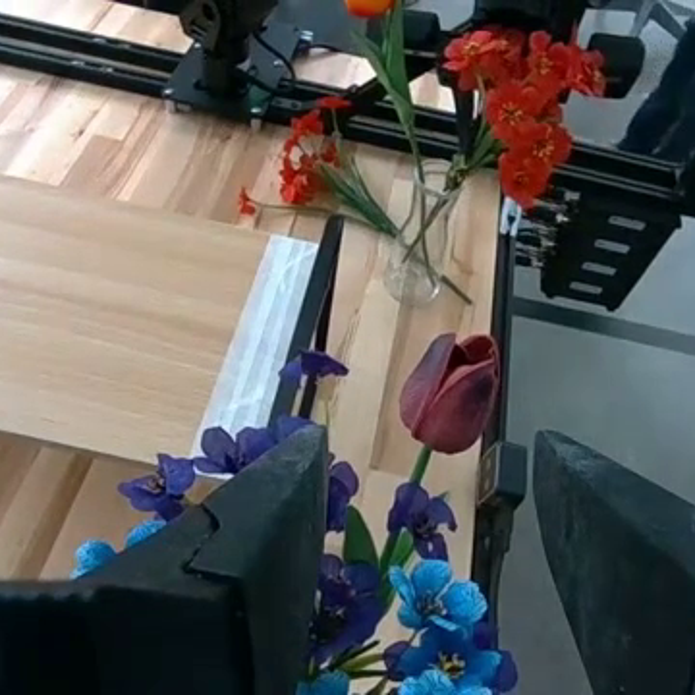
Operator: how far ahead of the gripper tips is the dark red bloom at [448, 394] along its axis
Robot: 11.1cm
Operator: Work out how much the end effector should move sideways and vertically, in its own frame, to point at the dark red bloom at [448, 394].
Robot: 1.3cm right, 3.6cm down
